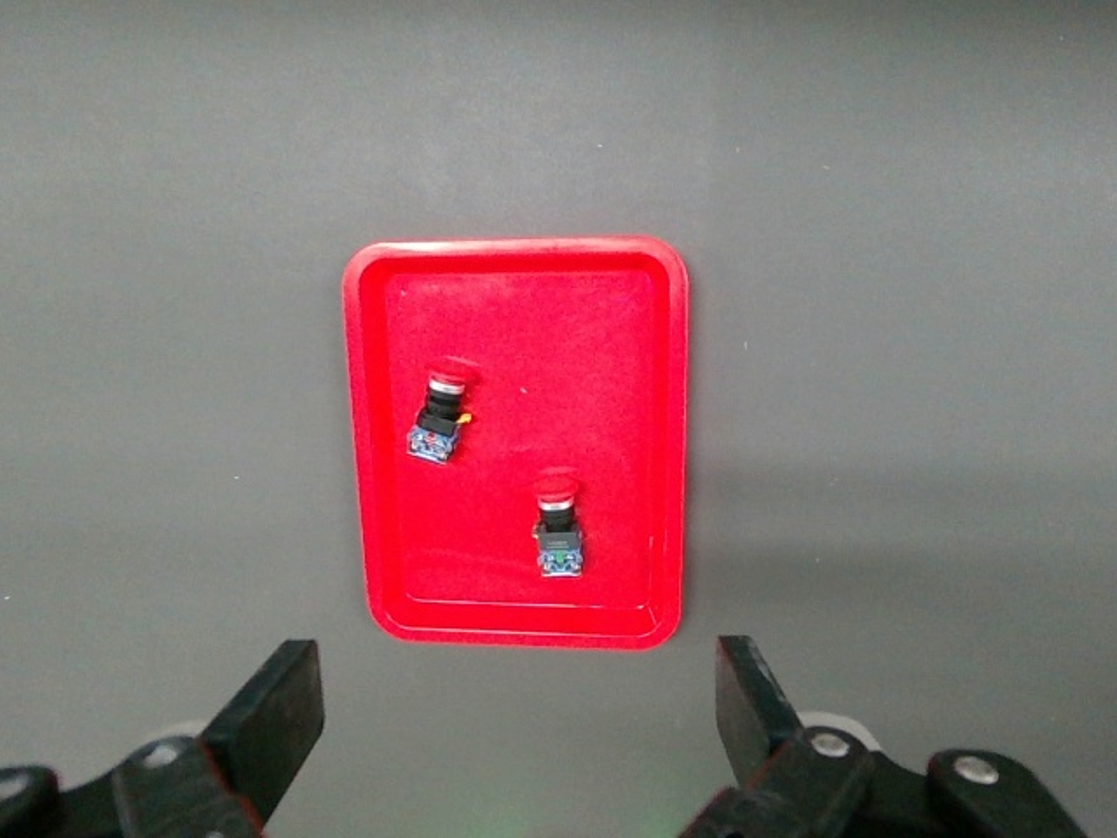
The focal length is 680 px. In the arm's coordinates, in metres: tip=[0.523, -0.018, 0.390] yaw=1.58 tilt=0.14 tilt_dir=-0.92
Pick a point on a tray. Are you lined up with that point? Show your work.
Tray: pixel (376, 526)
Going straight down, the gripper lands at: (605, 419)
Gap right in the image ≈ -0.195 m
Gap up in the image ≈ -0.087 m
Image right, in the arm's axes = (cos(yaw), sin(yaw)) = (cos(1.58), sin(1.58)) = (-0.009, 1.000)
Image up, in the arm's axes = (-sin(yaw), cos(yaw)) = (-1.000, -0.009)
Move = gap right * image right + gap up * image up = -0.195 * (-0.009, 1.000) + (-0.087) * (-1.000, -0.009) = (0.089, -0.194) m
New position = tip + move = (0.523, -0.018) + (0.089, -0.194) = (0.612, -0.212) m
Length of the move = sqrt(0.089^2 + (-0.194)^2) = 0.213 m
Lined up (within 0.02 m)? 0.213 >= 0.02, so no
